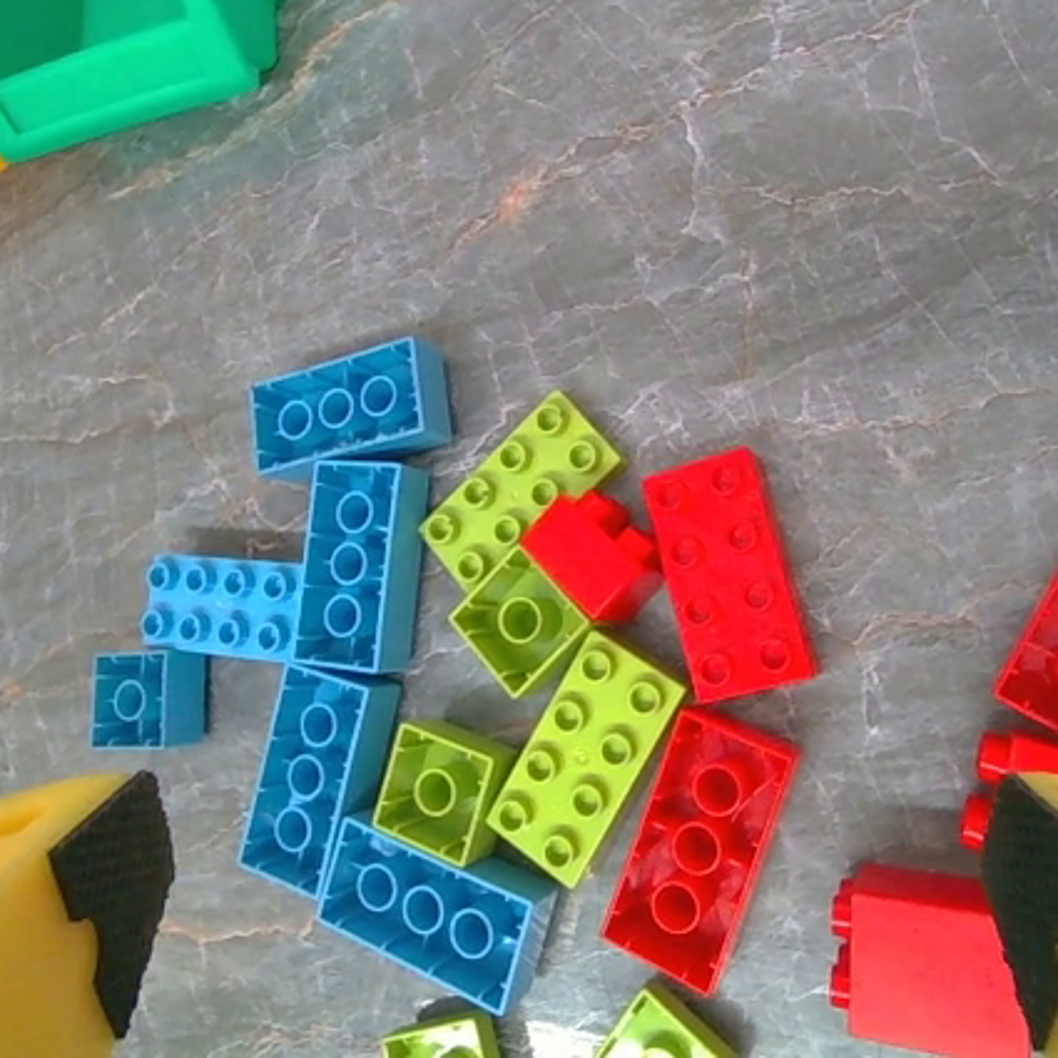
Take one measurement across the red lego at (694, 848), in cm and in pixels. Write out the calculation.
Physical size ≈ 3.2 cm
Endpoints: (640, 829), (757, 870)
Size in the image = √((757 − 640)² + (870 − 829)²) = 124 px
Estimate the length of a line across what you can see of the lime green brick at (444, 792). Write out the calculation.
Physical size ≈ 3.5 cm
Endpoints: (428, 849), (462, 729)
Size in the image = √((462 − 428)² + (849 − 729)²) = 125 px
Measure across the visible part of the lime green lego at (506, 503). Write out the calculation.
Physical size ≈ 6.3 cm
Endpoints: (443, 563), (590, 425)
Size in the image = √((590 − 443)² + (563 − 425)²) = 202 px
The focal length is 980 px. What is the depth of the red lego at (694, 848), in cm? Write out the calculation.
Depth = focal length × physical size / size in the image = 980 × 3.2 / 124 = 25.3 cm
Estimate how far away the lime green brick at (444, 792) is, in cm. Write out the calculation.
Depth = focal length × physical size / size in the image = 980 × 3.5 / 125 = 27.4 cm
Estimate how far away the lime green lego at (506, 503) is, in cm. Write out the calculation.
Depth = focal length × physical size / size in the image = 980 × 6.3 / 202 = 30.6 cm
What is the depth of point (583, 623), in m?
0.271
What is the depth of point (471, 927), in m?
0.272
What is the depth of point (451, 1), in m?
0.352
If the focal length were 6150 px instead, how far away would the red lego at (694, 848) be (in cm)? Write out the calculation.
Depth = focal length × physical size / size in the image = 6150 × 3.2 / 124 = 158.7 cm
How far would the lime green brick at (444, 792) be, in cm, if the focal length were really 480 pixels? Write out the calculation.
Depth = focal length × physical size / size in the image = 480 × 3.5 / 125 = 13.4 cm
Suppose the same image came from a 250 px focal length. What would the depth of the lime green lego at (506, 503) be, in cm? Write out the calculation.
Depth = focal length × physical size / size in the image = 250 × 6.3 / 202 = 7.8 cm
